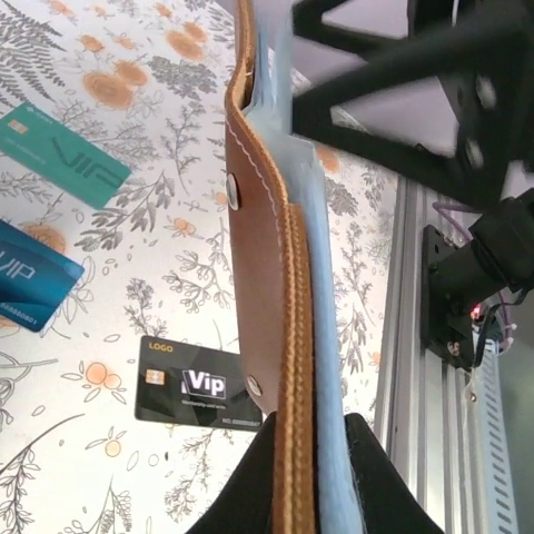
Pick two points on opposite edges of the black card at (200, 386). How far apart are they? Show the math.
Real size ~ 5.1 cm
Edge pixels: (196, 425), (205, 348)
Size in pixels = sqrt((205 - 196)**2 + (425 - 348)**2) = 78 px
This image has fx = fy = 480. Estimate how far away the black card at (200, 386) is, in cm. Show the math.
Distance = focal length * real size / size in pixels = 480 * 5.1 / 78 = 31.4 cm
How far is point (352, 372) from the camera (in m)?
0.40
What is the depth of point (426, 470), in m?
0.38
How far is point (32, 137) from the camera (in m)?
0.33
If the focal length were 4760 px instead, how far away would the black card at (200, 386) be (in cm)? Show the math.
Distance = focal length * real size / size in pixels = 4760 * 5.1 / 78 = 311.2 cm
